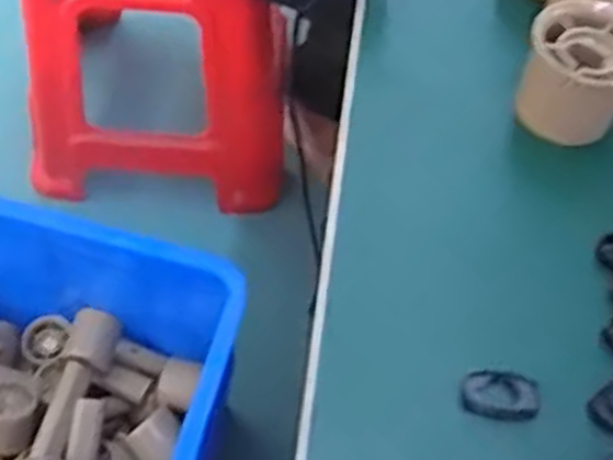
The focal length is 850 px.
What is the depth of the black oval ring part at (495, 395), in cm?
35.6
